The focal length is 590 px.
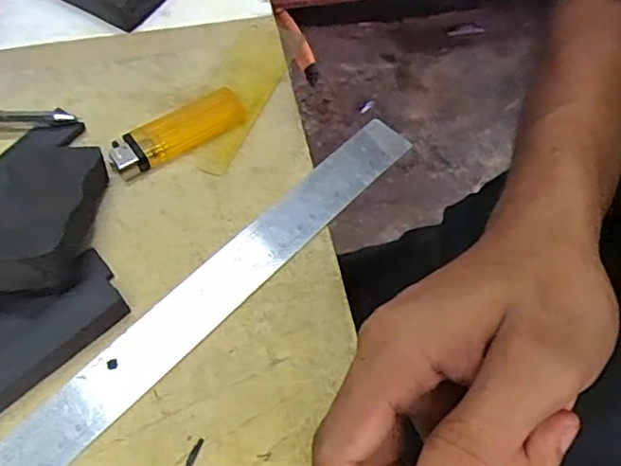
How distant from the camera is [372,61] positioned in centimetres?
137.6

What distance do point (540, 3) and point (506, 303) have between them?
1.449 meters

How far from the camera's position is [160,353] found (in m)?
0.281

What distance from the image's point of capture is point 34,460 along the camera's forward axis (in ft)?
0.836

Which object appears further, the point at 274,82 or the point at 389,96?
the point at 389,96

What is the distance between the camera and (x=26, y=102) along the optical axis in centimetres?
36.6

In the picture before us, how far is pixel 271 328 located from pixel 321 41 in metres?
1.259

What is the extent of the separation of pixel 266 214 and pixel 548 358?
18.0cm

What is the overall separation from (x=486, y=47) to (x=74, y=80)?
3.903 ft

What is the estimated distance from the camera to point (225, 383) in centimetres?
27.3

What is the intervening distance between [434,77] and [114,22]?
103.6cm

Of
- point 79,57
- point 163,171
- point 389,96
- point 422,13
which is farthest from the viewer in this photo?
point 422,13

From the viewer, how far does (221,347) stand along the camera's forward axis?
28.1cm

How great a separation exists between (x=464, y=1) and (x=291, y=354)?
4.581 ft

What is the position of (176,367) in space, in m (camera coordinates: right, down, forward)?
(-0.063, 0.063, 0.276)

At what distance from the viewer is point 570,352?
17.1 centimetres

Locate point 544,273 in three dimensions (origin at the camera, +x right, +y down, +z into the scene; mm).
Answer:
(75, 13, 190)

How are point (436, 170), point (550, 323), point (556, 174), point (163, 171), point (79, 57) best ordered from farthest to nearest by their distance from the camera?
point (436, 170) > point (79, 57) > point (163, 171) > point (556, 174) > point (550, 323)

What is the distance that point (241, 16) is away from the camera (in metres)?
0.412

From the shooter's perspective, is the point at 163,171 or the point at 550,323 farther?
the point at 163,171

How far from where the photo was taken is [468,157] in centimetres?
120.7

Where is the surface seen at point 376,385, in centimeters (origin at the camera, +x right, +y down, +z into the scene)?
(2.0, 4.8, 18.4)
